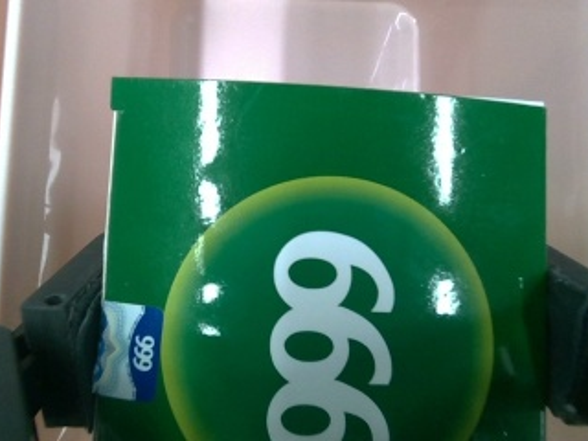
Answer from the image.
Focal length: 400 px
(1) I want to know how far point (544, 362) is from the camera.
Solution: 76 mm
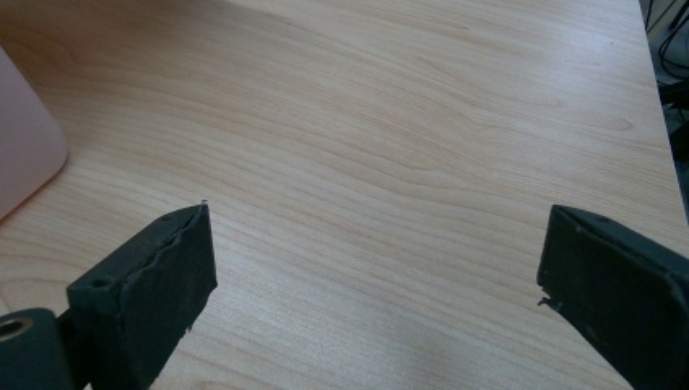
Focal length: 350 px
(2) I want to know how far point (356, 124) is from the camera.
Solution: 198 mm
